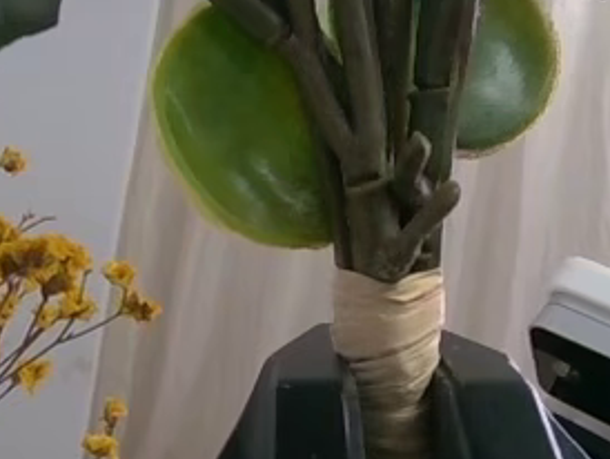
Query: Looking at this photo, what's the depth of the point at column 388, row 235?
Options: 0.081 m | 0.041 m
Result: 0.081 m
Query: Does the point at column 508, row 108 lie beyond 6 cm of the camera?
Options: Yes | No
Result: Yes
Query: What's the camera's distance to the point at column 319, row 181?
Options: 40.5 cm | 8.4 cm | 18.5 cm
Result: 8.4 cm
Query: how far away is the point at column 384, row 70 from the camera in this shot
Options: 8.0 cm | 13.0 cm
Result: 8.0 cm
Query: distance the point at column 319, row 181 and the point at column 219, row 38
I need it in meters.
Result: 0.017 m.
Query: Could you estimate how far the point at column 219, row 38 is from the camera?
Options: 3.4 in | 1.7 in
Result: 3.4 in
